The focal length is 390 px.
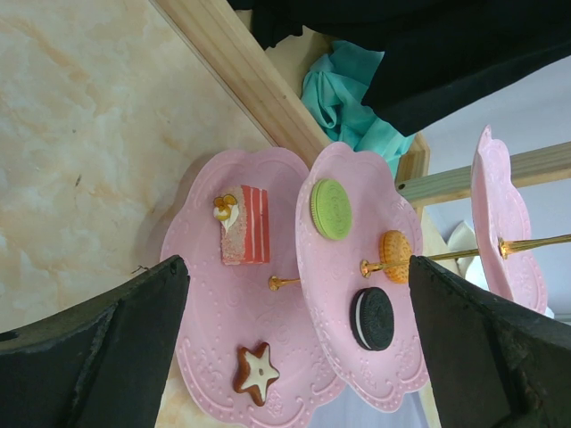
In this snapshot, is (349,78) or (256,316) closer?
(256,316)

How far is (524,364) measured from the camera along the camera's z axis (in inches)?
2.85

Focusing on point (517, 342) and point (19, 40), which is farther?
point (19, 40)

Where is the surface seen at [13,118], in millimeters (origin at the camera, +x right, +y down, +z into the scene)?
(-163, -58, 235)

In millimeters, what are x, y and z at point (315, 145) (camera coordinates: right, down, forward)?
(31, -70, 395)

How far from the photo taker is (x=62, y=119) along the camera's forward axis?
10.04 inches

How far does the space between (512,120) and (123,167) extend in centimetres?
68.9

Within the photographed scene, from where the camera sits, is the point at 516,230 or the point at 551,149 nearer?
the point at 516,230

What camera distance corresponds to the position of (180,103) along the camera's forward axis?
0.331 meters

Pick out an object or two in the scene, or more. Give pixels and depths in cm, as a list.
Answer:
- brown star (257,370): 32.1 cm
- green round (331,209): 27.5 cm
- cake slice (244,225): 31.7 cm
- orange round (395,252): 33.2 cm
- black round (372,318): 28.0 cm

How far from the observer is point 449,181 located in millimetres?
531

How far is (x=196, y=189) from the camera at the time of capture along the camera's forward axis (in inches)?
12.16

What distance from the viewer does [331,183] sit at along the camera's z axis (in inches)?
10.99

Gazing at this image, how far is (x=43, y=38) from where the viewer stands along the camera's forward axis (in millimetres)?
256

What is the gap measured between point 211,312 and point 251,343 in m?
0.051

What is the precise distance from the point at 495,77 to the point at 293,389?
33.1cm

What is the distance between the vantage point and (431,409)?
1.903 feet

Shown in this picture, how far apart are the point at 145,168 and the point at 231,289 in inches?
4.74
